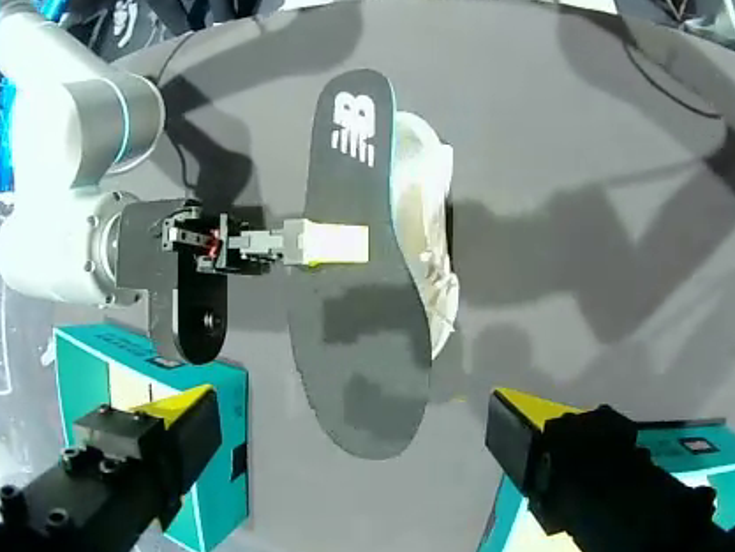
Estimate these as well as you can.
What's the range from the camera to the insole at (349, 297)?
Estimated at 23.0 cm.
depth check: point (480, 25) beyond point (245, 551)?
nope
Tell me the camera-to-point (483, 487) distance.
44.5 cm, roughly.
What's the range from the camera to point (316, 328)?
Roughly 23.4 cm from the viewpoint.
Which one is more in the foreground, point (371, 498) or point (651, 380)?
Point (651, 380) is closest.
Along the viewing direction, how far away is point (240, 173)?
It's roughly 54.0 cm from the lens.
